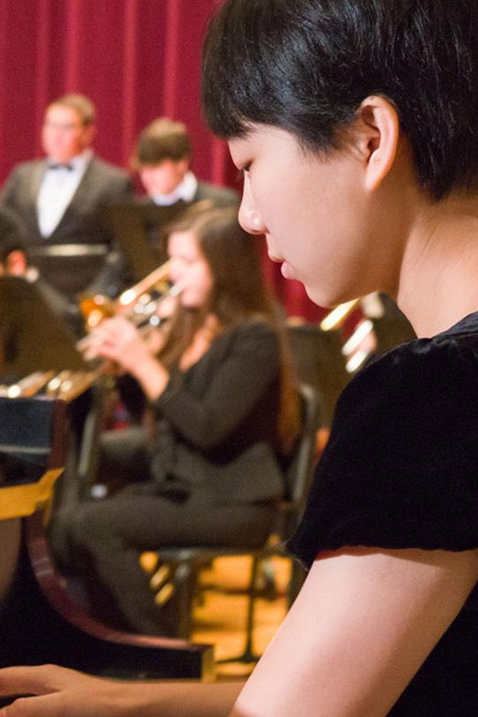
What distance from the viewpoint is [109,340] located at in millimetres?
4035

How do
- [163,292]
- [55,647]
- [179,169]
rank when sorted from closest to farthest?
[55,647] → [163,292] → [179,169]

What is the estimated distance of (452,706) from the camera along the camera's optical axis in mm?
917

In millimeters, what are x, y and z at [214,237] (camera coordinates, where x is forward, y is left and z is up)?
(3909, 74, 360)

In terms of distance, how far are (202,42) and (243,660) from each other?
2.92 metres

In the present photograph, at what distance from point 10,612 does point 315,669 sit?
0.67 meters

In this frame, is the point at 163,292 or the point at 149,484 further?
the point at 163,292

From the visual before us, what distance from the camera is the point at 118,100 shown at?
7890 millimetres

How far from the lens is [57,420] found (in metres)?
1.50

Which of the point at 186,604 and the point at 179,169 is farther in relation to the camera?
the point at 179,169

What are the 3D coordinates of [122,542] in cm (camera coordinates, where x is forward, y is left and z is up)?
(370, 33, -52)

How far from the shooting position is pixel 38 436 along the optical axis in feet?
4.87

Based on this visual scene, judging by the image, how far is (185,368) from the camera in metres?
4.02

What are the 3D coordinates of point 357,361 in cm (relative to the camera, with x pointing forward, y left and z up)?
(445, -40, -1)

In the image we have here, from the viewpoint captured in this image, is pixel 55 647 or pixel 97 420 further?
pixel 97 420

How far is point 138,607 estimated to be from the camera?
3685 mm

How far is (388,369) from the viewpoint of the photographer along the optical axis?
871mm

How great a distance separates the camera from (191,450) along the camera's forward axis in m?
3.80

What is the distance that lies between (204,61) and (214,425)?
2.69 m

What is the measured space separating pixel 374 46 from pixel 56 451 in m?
0.73

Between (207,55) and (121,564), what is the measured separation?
2826mm

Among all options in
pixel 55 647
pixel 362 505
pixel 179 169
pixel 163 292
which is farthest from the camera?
pixel 179 169

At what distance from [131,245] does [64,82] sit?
3186 millimetres
